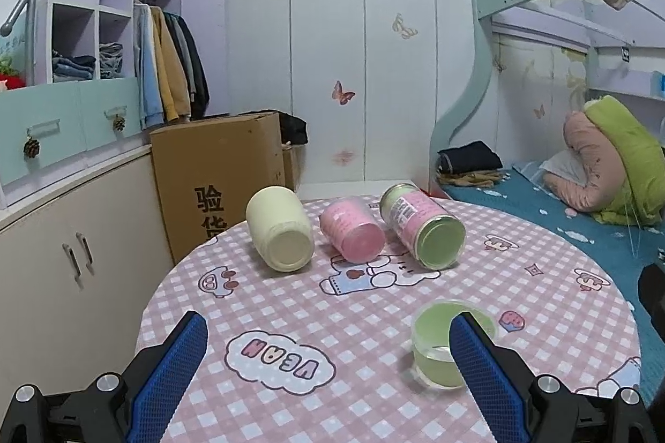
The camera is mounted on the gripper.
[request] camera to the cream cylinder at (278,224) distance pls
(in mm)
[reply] It's roughly 356 mm from the lens.
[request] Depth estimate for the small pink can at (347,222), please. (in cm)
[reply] It's roughly 38.3 cm from the lens.
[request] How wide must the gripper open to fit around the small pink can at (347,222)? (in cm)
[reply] I'd say 5.9 cm.
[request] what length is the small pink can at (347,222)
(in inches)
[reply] Estimated 3.4 in.
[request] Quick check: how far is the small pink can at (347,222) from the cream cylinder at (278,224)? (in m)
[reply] About 0.081 m apart.
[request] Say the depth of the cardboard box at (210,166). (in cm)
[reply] Close to 109.4 cm.
